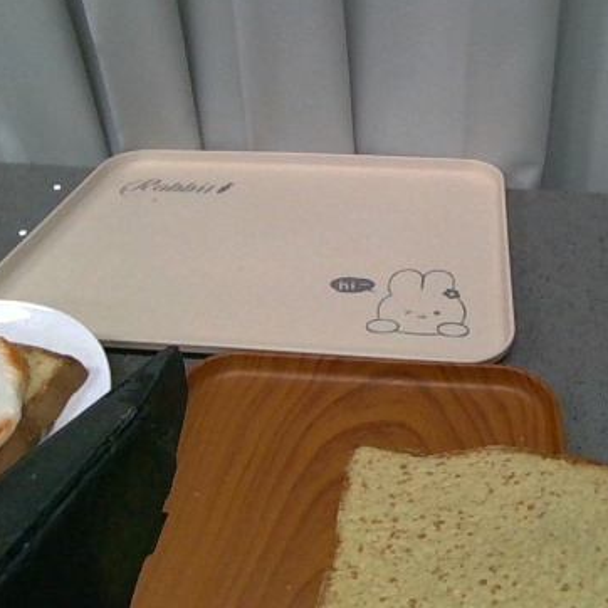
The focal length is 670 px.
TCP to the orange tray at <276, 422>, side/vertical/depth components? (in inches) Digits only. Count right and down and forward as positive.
-3.0, +8.9, +7.7
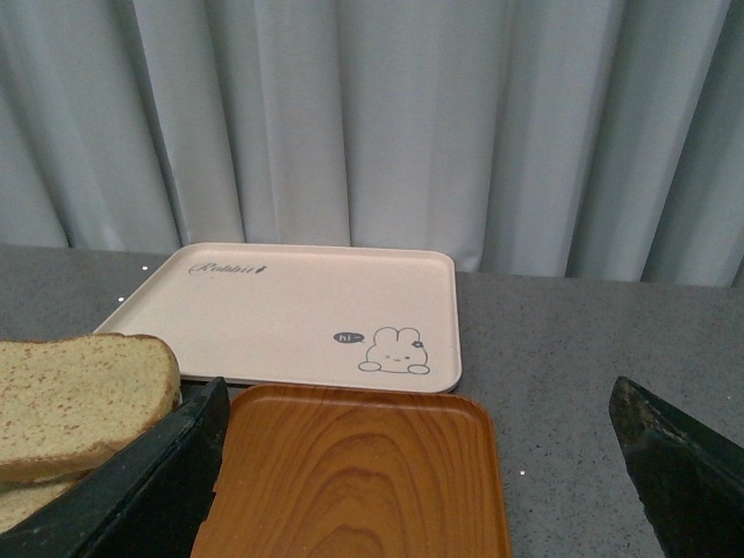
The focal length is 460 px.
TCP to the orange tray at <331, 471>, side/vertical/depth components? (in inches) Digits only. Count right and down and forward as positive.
-1.6, +9.0, +6.2
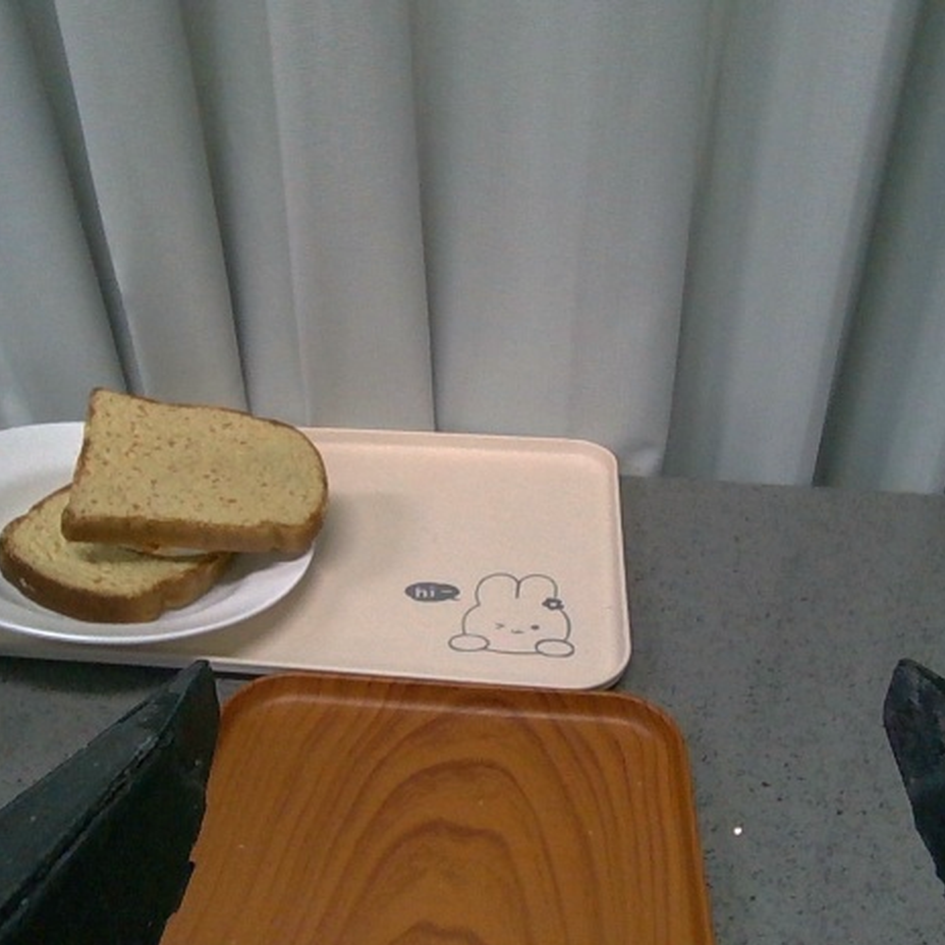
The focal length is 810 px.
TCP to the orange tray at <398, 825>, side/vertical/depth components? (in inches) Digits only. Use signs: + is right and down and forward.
-1.6, +9.1, +6.2
